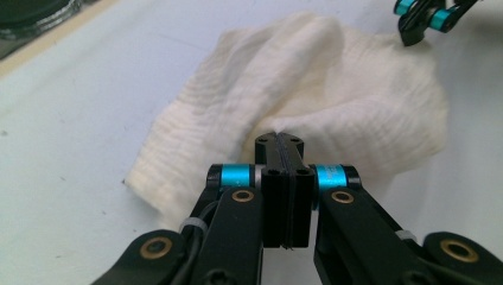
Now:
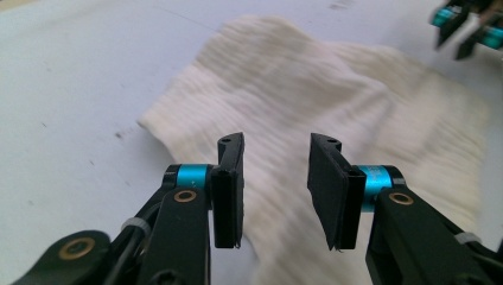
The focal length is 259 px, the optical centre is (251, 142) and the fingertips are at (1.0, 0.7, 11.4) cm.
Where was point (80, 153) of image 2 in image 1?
[93, 204]
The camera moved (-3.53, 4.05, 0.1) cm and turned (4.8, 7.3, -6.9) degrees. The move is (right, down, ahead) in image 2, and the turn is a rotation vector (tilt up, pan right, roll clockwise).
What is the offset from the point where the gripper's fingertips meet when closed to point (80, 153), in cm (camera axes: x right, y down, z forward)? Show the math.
Same point in image 1: (93, 204)
Lens distortion: small
With the camera's turn undone = (93, 204) rotated by (-4.8, -7.3, 6.9) degrees = (31, 211)
Shift in y = 211 - 153 = 58 px
Pixels from centre = 211 - 142 = 69 px
Depth = (focal length × move down - pixels from centre × move ahead) / shift = (259 × 4.05 - 69 × 0.1) / 58 = (1048.95 - 6.9) / 58 = 1042.05 / 58 = 18.0 cm
Right of the camera ≈ -12.1 cm
Down from the camera ≈ 0.8 cm
Offset = (right, down, depth) - fingertips = (-12.1, 0.8, 18.0) - (1.0, 0.7, 11.4) = (-13.1, 0.1, 6.6) cm
Between the fingers? no
